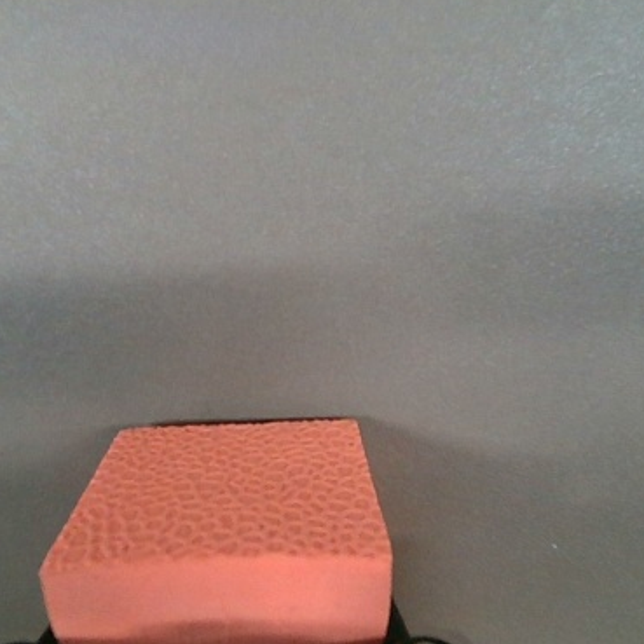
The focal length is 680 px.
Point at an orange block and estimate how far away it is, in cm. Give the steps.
Pixel: (217, 566)
Edges: (44, 589), (390, 589)
Size in pixels = 390 - 44 = 346 px
True size ≈ 5.8 cm
Depth = focal length * true size / size in pixels = 680 * 5.8 / 346 = 11.4 cm
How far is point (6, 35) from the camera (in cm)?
15.3
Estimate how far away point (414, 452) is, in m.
0.167
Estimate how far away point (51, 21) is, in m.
0.151
